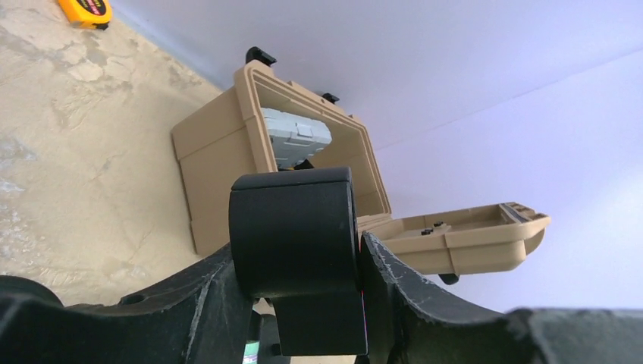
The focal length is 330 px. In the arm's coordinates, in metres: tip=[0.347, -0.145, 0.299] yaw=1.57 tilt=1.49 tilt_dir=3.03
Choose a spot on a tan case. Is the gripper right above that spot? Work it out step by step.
Tan case: at (481, 240)
Going straight down, the gripper lands at: (29, 317)
Gap right in the image: about 0.179 m
Gap up in the image: about 0.053 m
Image right, in the arm's axes = (cos(yaw), sin(yaw)) = (cos(1.57), sin(1.57)) = (0.001, 1.000)
Image up, in the arm's axes = (-sin(yaw), cos(yaw)) = (-1.000, 0.001)
Move = gap right * image right + gap up * image up = 0.179 * (0.001, 1.000) + 0.053 * (-1.000, 0.001) = (-0.053, 0.179) m
Target = tip + move = (0.347, -0.145) + (-0.053, 0.179) = (0.294, 0.034) m
Length of the move = sqrt((-0.053)^2 + 0.179^2) = 0.187 m
Lined up (within 0.02 m)? 0.187 >= 0.02, so no
